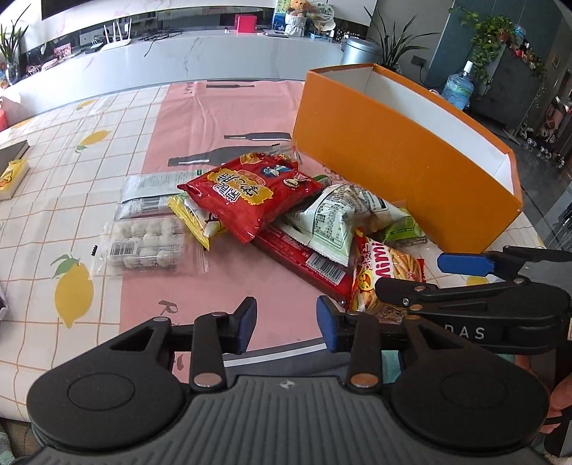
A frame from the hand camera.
i need the depth for the surface at column 143, row 84

1283 mm.

what depth is the empty orange box at column 400, row 157 at

266 mm.

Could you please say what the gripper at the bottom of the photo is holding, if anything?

Nothing, it looks empty.

Find the depth of the red bag at column 250, row 193.

223 mm.

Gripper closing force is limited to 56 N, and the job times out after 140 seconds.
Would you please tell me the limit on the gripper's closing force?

The gripper's closing force is limited to 56 N.

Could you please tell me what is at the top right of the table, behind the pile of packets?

It is an open box that is orange on the outside and white on the inside.

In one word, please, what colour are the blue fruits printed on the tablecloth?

Yellow

